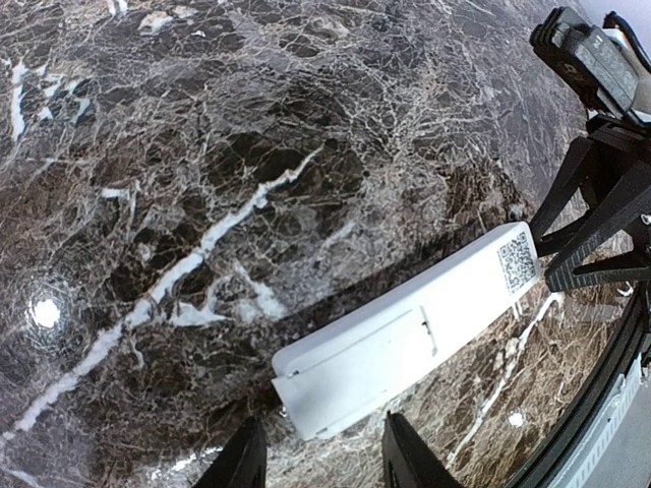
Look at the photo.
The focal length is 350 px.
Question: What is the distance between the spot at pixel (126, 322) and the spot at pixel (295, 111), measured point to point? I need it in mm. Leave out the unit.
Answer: 111

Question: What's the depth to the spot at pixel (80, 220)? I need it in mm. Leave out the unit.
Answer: 110

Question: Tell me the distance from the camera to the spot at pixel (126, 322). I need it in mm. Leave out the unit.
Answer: 113

